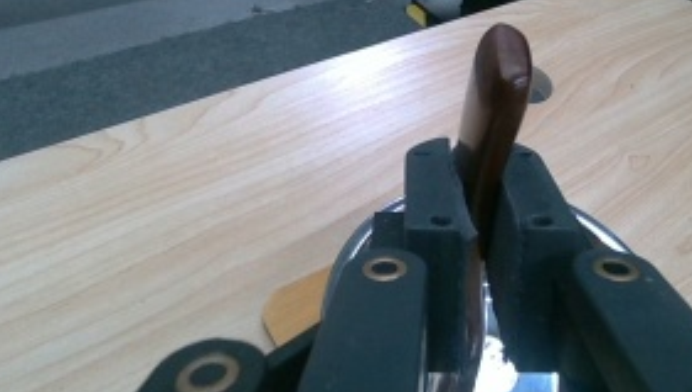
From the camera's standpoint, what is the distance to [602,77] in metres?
0.375

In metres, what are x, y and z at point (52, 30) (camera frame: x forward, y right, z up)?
(1.356, -0.705, 0.403)

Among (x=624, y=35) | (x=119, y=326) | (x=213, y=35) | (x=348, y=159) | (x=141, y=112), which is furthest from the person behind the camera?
(x=213, y=35)

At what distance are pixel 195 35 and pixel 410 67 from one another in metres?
1.120

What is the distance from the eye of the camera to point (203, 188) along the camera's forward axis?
29.7 cm

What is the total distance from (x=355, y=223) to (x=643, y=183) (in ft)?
0.590

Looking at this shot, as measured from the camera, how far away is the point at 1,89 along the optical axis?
1.218 metres

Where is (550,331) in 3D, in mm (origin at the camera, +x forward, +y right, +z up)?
(79, 31, -21)

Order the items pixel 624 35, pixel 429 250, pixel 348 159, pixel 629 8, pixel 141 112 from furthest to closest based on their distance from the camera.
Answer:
pixel 141 112 > pixel 629 8 > pixel 624 35 > pixel 348 159 > pixel 429 250

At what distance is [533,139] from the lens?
1.081ft

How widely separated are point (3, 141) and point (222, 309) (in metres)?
1.071

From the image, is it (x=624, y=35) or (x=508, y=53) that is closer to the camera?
(x=508, y=53)

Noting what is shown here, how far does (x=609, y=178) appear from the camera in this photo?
12.18 inches

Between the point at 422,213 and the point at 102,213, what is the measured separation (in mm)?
243

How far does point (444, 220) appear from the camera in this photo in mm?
80

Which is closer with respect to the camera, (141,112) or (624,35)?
(624,35)

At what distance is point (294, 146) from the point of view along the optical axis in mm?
318

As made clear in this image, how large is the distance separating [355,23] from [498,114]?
1.433m

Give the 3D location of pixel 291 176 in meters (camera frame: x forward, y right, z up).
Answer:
(0.304, -0.029, 0.011)

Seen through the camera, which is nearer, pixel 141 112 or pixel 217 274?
pixel 217 274

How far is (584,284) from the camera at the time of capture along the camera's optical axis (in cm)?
6.7

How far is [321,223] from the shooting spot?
0.284m
